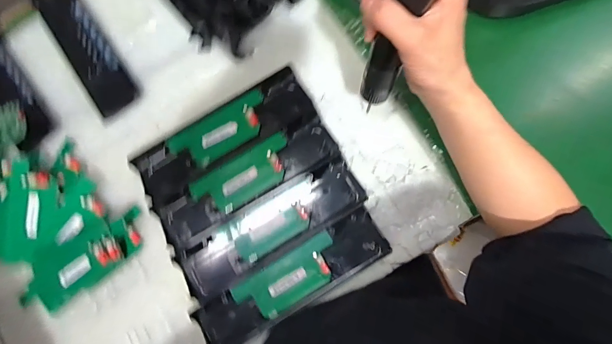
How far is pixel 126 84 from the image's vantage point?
0.47 m

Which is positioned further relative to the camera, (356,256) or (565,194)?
(356,256)

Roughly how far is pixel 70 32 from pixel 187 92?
204mm

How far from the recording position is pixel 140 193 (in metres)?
0.43

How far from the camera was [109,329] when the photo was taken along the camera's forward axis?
425 millimetres

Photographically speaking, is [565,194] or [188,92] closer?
[565,194]

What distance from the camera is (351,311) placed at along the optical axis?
36.1 cm

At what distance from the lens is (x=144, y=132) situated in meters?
0.45

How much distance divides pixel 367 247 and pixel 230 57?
1.036 feet

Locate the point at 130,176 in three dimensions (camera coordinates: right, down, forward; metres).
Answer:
(-0.231, 0.006, 0.436)

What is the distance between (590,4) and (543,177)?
0.32 m

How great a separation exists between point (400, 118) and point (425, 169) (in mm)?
74

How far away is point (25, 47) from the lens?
0.49m

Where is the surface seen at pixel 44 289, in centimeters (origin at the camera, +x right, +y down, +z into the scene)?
(-33.7, 15.1, 42.8)

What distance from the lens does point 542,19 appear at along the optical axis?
0.47 metres

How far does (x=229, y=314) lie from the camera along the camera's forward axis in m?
0.40

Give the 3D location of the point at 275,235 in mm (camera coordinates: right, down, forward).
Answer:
(-38, 80, 417)

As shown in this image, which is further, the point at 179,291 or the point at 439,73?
the point at 179,291

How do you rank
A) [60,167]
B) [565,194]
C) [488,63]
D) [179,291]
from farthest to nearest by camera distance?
[488,63] → [60,167] → [179,291] → [565,194]

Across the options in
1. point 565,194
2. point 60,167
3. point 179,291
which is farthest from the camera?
point 60,167

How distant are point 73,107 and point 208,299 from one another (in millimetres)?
329

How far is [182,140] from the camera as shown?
445mm

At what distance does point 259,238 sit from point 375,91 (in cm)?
22.4
